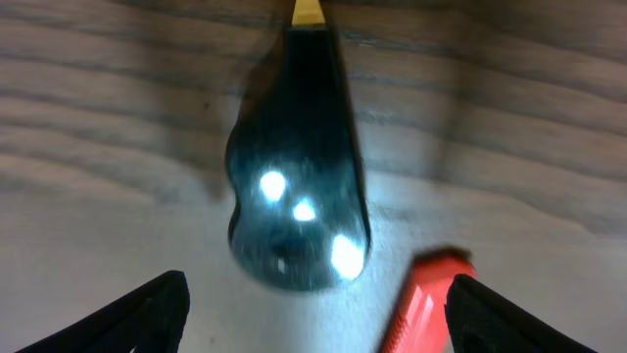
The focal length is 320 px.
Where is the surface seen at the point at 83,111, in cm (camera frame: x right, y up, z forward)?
(-7.4, 2.1, 10.0)

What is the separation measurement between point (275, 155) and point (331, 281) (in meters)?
0.05

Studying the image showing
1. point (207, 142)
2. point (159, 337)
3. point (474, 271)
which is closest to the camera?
point (159, 337)

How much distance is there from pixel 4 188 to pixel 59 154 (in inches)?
1.21

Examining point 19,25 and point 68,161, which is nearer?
point 19,25

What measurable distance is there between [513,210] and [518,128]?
0.03 m

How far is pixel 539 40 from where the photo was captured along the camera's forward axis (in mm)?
86

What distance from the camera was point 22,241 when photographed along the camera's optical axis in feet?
0.43

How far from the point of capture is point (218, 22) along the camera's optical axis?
0.09 meters

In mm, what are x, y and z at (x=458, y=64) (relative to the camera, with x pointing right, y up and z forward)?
(40, 32, 89)

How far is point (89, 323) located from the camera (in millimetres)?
62

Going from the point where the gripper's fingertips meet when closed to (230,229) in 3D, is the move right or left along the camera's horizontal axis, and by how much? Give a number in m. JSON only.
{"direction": "left", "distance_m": 0.026}

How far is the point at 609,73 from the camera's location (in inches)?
3.56

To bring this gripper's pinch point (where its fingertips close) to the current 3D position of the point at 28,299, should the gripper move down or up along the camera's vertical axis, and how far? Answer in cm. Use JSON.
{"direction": "down", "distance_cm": 2.5}

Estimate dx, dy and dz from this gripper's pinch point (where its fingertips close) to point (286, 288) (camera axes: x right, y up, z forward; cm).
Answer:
(-0.9, -0.5, 1.6)

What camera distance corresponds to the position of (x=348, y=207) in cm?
9.5

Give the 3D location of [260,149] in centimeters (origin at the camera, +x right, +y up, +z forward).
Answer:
(-1.5, 0.8, 8.7)

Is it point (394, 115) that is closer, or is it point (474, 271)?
point (394, 115)

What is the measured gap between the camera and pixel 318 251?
10.3cm

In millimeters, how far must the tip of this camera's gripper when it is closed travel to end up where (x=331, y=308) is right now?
60

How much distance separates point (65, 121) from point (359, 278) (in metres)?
0.12

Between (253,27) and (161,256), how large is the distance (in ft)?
0.33

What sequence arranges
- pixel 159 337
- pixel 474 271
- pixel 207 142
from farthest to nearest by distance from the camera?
pixel 474 271
pixel 207 142
pixel 159 337

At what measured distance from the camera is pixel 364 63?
0.295 feet

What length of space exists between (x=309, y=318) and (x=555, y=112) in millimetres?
129

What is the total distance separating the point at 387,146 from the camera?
10.4cm

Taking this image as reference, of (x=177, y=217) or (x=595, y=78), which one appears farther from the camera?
(x=177, y=217)
